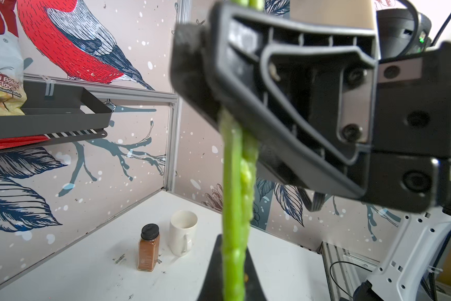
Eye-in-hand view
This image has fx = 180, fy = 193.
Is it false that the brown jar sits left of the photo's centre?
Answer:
no
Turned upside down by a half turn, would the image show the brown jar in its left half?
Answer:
no
